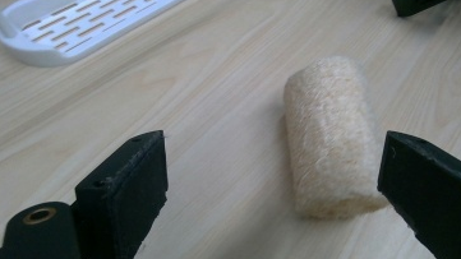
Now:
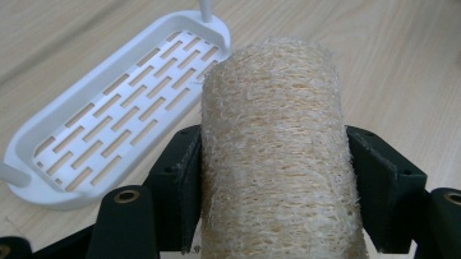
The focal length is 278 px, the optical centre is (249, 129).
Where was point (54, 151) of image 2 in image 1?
[39, 29]
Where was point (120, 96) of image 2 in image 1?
[100, 1]
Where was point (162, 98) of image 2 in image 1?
[135, 6]
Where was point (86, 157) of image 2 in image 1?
[64, 35]
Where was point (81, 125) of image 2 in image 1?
[64, 16]
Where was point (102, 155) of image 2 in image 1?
[78, 35]
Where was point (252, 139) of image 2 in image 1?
moved
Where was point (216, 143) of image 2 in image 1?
moved
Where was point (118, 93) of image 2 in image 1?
out of view
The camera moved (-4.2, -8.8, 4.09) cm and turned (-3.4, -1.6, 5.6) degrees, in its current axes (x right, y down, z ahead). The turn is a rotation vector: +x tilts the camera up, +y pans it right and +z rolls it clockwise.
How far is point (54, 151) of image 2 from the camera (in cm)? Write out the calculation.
Same point in image 1: (39, 29)
Lens distortion: small
Without the rotation = (39, 29) rotated by (3.4, 1.6, -5.6) degrees = (37, 33)
Parallax in y = 33 − 151 = -118 px
Pixels from centre = 33 − 129 = -96 px
Depth = (focal length × move down − pixels from centre × move ahead) ÷ parallax = (278 × (-8.8) − (-96) × 4.09) ÷ (-118) = (-2446.4 − (-392.64)) ÷ (-118) = -2053.76 ÷ (-118) = 17.4 cm
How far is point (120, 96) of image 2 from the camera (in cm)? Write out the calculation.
Same point in image 1: (100, 1)
Lens distortion: small
Without the rotation = (100, 1) rotated by (3.4, 1.6, -5.6) degrees = (93, -2)
Parallax in y = -2 − 96 = -98 px
Pixels from centre = -2 − 129 = -131 px
Depth = (focal length × move down − pixels from centre × move ahead) ÷ parallax = (278 × (-8.8) − (-131) × 4.09) ÷ (-98) = (-2446.4 − (-535.79)) ÷ (-98) = -1910.61 ÷ (-98) = 19.5 cm
